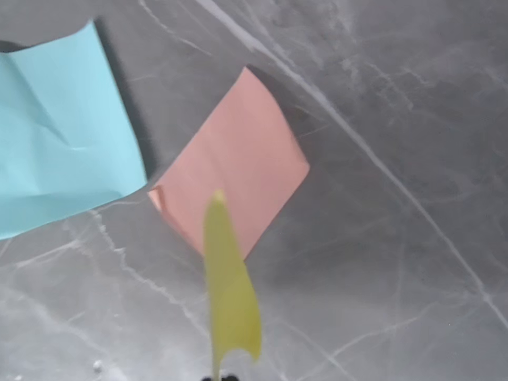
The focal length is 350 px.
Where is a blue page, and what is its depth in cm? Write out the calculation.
Pixel: (31, 108)
Endpoints: (10, 53), (68, 216)
Span in pixels = √((68 − 10)² + (216 − 53)²) = 173 px
Real span ≈ 7.8 cm
Depth = focal length × real span / span in pixels = 350 × 7.8 / 173 = 15.8 cm
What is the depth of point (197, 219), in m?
0.163
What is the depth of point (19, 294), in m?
0.164
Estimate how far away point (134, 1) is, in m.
0.170
